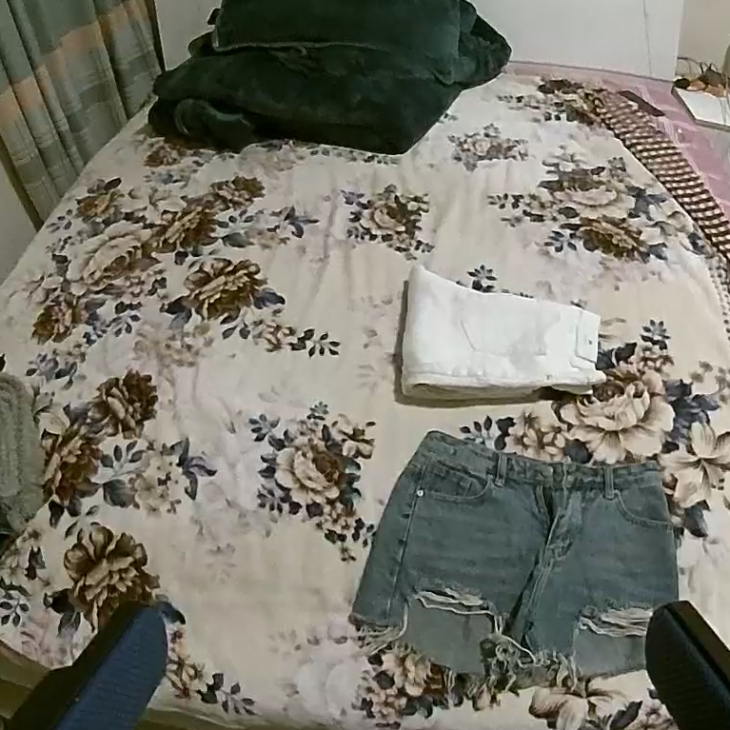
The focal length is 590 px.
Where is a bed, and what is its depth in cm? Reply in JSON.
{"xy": [208, 358], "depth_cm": 105.6}
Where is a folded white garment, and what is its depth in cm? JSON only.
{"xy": [493, 346], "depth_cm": 99.5}
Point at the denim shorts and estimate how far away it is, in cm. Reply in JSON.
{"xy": [519, 549], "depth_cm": 85.1}
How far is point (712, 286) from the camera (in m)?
1.106
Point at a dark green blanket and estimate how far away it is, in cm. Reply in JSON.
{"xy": [322, 55], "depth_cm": 135.5}
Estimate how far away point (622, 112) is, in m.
1.543
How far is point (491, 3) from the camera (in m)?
1.647
